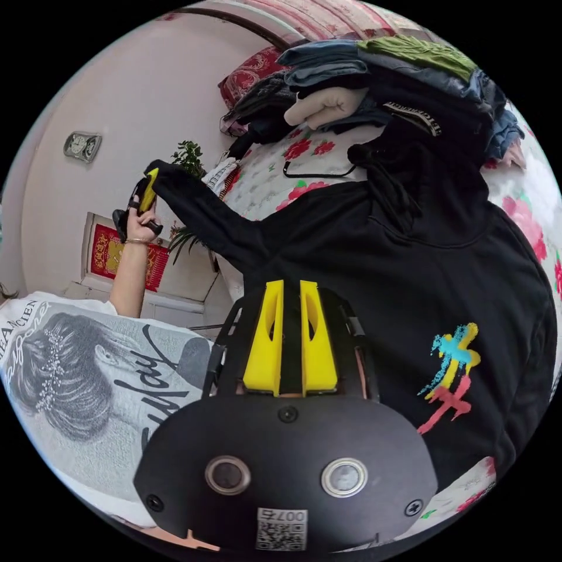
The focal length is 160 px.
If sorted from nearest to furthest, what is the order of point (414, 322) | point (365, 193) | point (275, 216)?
point (414, 322), point (365, 193), point (275, 216)

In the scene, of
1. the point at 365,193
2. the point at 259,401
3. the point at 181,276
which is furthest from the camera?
the point at 181,276

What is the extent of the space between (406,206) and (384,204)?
0.156 feet

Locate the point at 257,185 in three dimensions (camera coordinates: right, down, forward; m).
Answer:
(-0.105, -0.494, 0.719)

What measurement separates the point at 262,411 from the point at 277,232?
1.426 feet

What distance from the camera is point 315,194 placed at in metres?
0.392

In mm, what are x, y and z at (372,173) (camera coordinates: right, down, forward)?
(209, -250, 282)

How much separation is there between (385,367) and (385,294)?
0.116 metres

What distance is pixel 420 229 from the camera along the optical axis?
212mm

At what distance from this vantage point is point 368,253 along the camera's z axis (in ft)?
0.862

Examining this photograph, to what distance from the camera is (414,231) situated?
0.715 feet

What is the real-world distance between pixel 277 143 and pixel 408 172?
854mm

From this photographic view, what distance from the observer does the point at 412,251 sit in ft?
0.714

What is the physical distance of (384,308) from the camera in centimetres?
23.1

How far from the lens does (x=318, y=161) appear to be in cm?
47.3

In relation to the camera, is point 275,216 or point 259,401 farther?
point 275,216

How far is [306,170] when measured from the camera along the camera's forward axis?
1.653 ft

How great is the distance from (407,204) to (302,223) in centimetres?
23.9

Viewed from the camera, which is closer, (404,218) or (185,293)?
(404,218)

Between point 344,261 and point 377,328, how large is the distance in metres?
0.132

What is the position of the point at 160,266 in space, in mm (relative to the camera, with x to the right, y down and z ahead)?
(-1802, -305, 2135)

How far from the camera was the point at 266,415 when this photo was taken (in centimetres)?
4.4

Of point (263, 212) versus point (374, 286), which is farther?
point (263, 212)
